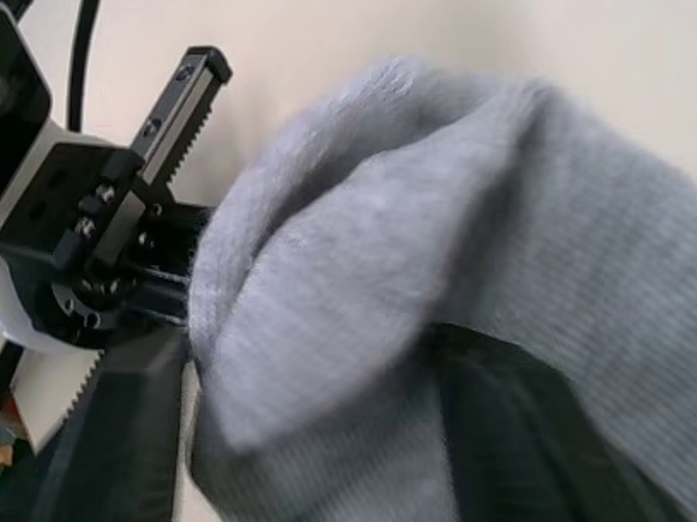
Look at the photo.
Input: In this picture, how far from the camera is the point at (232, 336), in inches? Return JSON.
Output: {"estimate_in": 3.5}
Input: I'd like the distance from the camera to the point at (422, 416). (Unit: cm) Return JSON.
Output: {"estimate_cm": 9.2}
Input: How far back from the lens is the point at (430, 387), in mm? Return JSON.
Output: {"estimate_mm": 91}
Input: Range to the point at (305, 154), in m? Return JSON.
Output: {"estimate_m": 0.091}
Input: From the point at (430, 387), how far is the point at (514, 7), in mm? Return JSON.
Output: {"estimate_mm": 142}
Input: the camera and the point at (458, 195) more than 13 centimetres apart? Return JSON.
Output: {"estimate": false}
